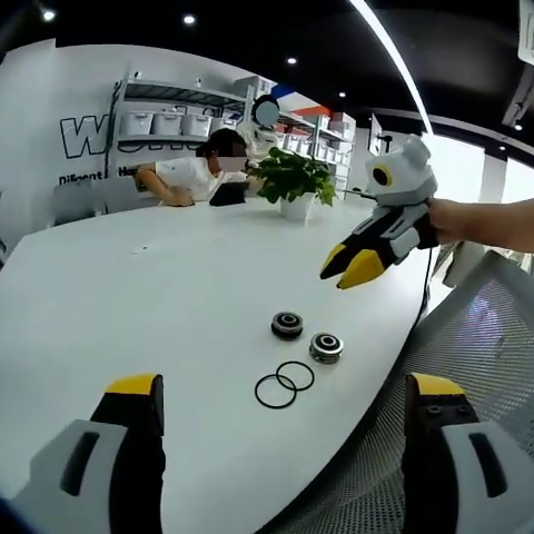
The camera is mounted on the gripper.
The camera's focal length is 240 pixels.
1. Judging by the image, how wide do you think the metal wheel is?
4.1 cm
2. What distance is the potted plant from the camera at?
89.5 cm
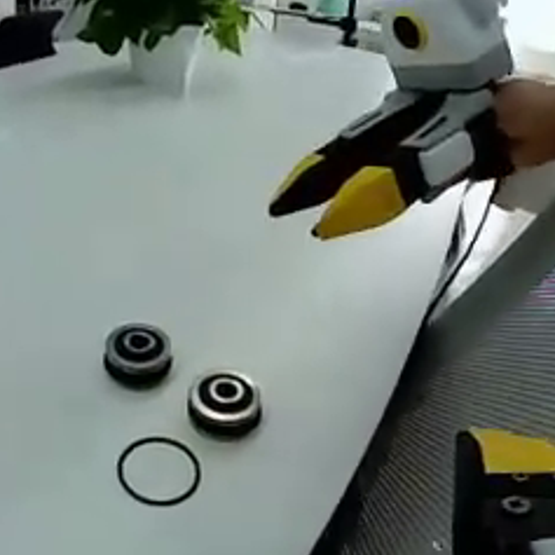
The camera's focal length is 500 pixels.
3. Judging by the image, how wide do you think one of the wheels is?
4.2 cm
4. What distance is the wheels from the camera at?
28.7 cm
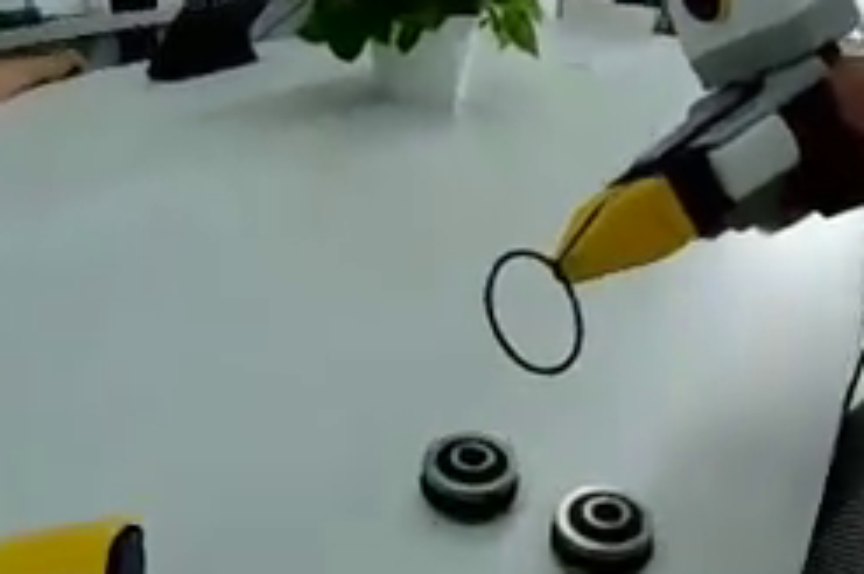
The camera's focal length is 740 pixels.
5. What distance is the wheels from the camera at?
29.9 cm
